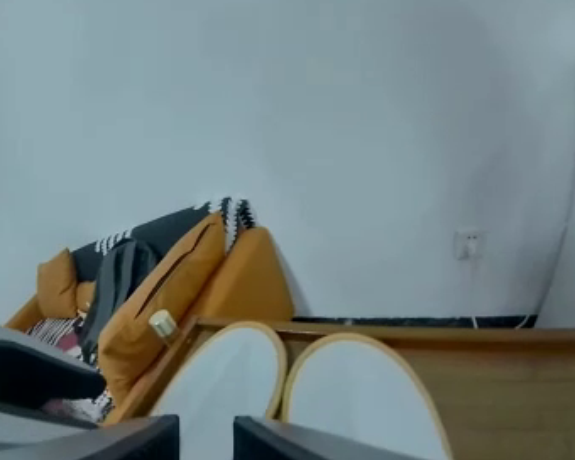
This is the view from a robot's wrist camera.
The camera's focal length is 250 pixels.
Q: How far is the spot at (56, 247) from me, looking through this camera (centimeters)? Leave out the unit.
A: 115.7
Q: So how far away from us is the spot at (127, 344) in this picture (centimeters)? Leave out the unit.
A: 31.4
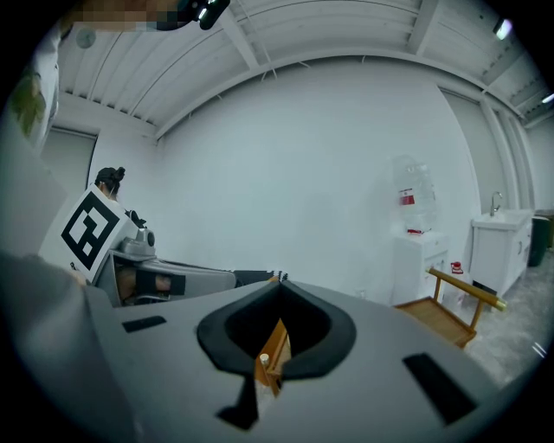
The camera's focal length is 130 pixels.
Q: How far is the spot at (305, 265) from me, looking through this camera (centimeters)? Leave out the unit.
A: 102.4
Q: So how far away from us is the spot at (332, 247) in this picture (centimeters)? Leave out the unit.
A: 95.5
